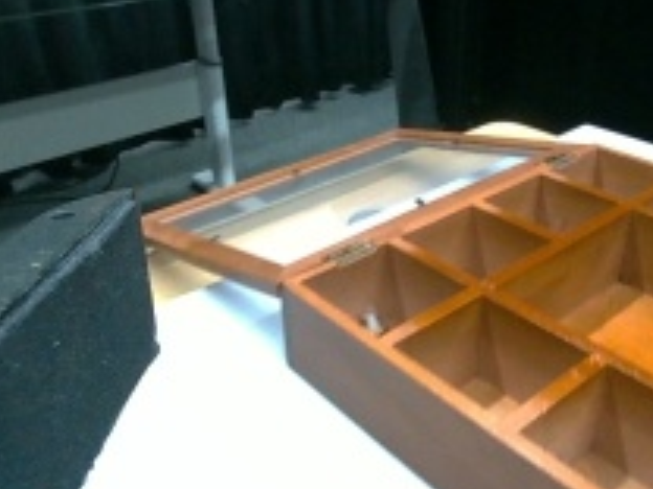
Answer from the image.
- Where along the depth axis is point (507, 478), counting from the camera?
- approximately 0.229 meters
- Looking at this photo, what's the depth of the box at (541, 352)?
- approximately 0.284 meters
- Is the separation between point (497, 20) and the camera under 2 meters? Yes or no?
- yes
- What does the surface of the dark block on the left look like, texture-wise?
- rough and fuzzy, like felt or carpet
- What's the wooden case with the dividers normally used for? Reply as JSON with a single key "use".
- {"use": "storing and sorting small items in separate compartments"}
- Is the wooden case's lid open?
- yes, it's open
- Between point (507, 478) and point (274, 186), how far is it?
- approximately 0.334 meters
